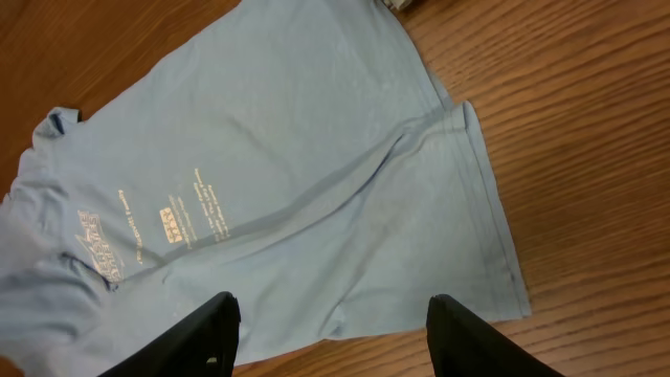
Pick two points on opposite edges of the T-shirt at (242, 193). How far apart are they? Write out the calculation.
Physical size: about 35.0 cm
Edge pixels: (214, 23), (269, 356)
Size in pixels = sqrt((269 - 214)^2 + (356 - 23)^2) = 338 px
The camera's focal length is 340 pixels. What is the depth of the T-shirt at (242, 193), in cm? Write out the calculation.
Depth = focal length * physical size / size in pixels = 340 * 35.0 / 338 = 35.2 cm
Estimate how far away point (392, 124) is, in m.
0.294
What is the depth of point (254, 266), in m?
0.354
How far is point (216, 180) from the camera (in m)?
0.364
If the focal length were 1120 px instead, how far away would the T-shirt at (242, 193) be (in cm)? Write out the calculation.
Depth = focal length * physical size / size in pixels = 1120 * 35.0 / 338 = 116.0 cm
